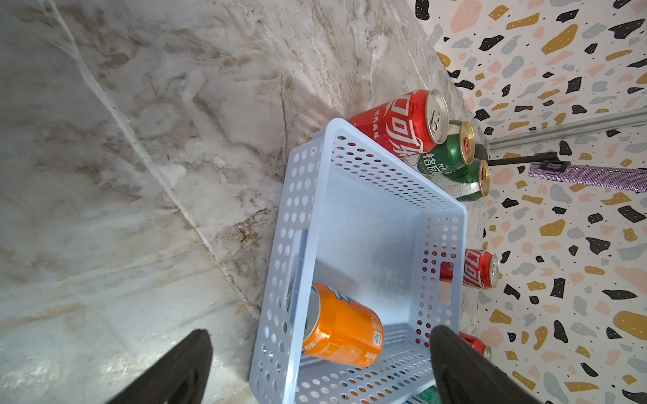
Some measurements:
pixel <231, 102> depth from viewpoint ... 21.6 cm.
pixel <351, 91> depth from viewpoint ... 32.7 cm.
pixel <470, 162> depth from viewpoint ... 31.1 cm.
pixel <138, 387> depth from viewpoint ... 6.2 cm.
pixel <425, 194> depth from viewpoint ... 33.2 cm.
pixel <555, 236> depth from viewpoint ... 67.5 cm.
